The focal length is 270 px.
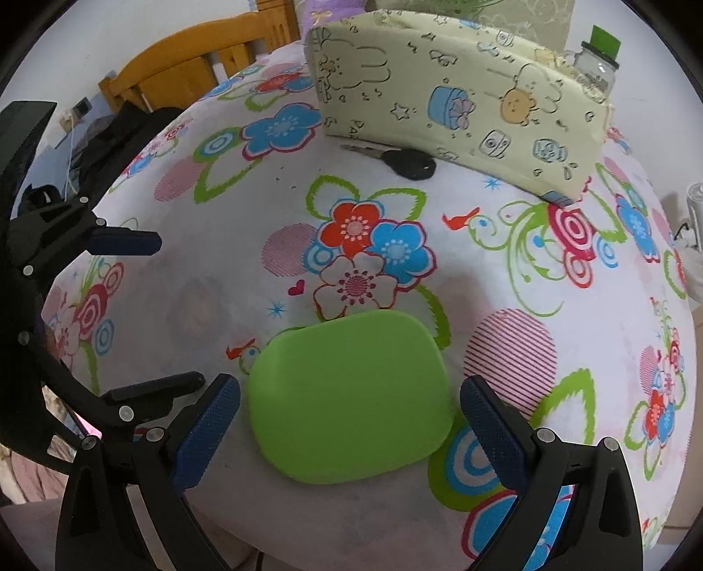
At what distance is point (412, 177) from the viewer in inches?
6.49

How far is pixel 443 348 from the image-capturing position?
0.123 meters

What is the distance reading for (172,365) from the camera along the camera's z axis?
0.418 ft

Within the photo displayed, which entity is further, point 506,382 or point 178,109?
point 178,109

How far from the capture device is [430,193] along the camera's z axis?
16.0 centimetres

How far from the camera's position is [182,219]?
0.556 ft

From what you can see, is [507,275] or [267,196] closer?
[507,275]

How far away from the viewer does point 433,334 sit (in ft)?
0.412

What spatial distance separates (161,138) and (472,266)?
0.373 m

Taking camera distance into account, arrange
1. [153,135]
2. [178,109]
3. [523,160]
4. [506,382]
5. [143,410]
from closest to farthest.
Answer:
[143,410], [506,382], [523,160], [153,135], [178,109]

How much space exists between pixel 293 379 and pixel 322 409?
0.018 metres

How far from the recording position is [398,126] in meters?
0.158

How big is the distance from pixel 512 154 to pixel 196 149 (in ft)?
0.907

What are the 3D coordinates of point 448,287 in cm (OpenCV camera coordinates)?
(5.1, -0.7, 13.4)

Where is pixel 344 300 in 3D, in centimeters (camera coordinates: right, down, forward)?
(-0.2, 0.0, 13.5)

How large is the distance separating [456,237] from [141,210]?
10.20 inches

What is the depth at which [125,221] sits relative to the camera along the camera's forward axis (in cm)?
18.0
